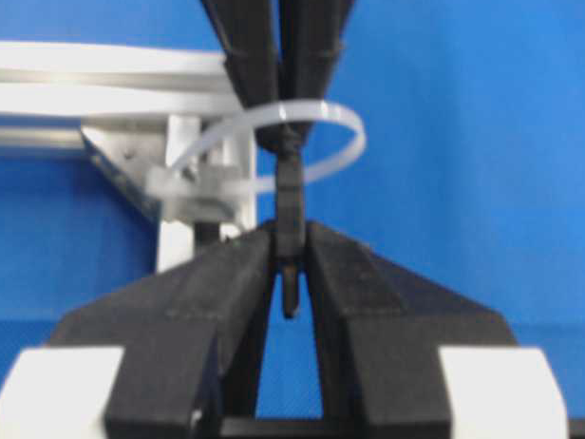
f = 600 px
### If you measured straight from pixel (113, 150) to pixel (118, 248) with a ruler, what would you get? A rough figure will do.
3 centimeters or so.

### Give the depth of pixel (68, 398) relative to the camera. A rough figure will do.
Roughly 6 centimeters from the viewpoint.

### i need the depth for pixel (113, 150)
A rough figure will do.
About 19 centimeters from the camera.

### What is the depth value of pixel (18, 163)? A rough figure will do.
That's 22 centimeters.

